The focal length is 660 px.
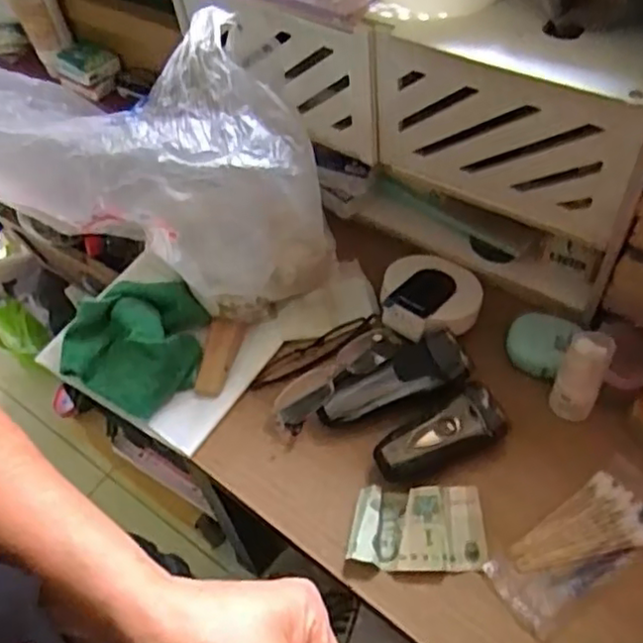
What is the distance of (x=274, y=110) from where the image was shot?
0.55 metres

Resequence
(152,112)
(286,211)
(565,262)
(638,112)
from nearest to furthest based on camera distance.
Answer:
(638,112) < (152,112) < (286,211) < (565,262)

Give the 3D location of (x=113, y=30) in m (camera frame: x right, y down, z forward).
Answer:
(-0.265, -0.372, 0.820)

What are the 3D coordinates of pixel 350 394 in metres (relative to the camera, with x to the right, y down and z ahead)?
(0.027, 0.066, 0.621)

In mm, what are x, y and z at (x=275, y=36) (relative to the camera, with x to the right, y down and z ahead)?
(-41, -258, 579)

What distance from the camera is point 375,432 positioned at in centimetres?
61.0

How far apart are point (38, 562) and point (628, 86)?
0.45 m

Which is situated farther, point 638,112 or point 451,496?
point 451,496

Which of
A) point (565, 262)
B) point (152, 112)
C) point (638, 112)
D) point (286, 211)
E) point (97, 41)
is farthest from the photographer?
point (97, 41)

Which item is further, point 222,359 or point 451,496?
point 222,359

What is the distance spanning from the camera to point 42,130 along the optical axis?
51.3cm

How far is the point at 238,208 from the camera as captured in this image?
56.2 centimetres

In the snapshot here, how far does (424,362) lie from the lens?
615 mm

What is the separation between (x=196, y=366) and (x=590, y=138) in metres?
0.41

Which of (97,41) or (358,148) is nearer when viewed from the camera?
(358,148)

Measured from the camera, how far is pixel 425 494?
559mm

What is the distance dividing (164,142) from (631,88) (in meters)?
0.34

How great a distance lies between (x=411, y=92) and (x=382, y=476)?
1.091 feet

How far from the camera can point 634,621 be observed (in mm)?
513

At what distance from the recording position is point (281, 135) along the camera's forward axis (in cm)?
54.4

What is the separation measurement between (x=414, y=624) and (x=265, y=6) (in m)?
0.53

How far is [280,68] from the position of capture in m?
0.62

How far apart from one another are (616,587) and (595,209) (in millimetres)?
293
